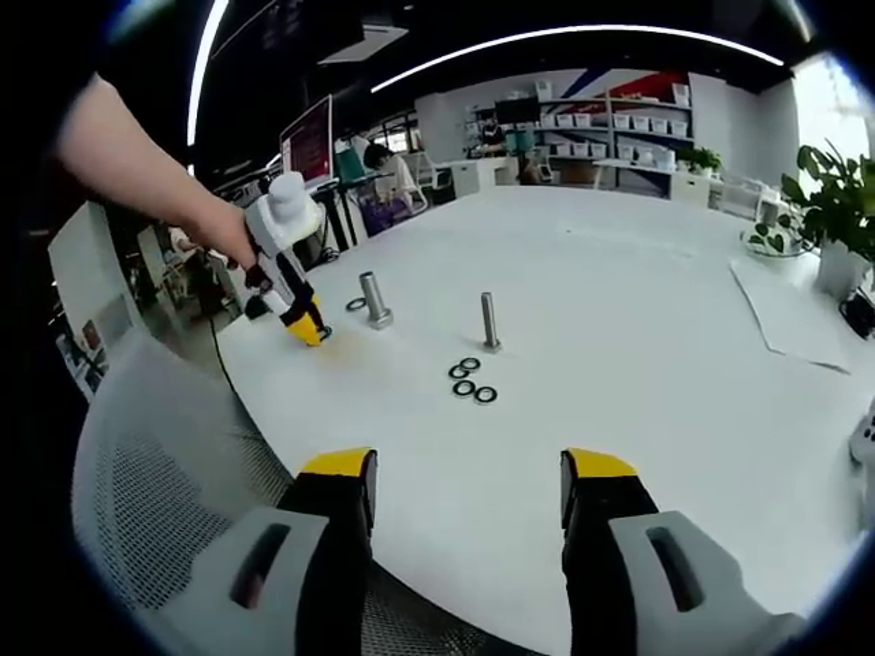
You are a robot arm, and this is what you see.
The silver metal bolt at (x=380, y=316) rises 6.1 centimetres from the tabletop.
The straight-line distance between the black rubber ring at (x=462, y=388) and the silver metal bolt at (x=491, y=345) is 5.6 centimetres.
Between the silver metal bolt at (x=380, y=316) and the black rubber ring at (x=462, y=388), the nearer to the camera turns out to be the black rubber ring.
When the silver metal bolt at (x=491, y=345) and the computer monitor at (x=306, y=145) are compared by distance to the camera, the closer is the silver metal bolt.
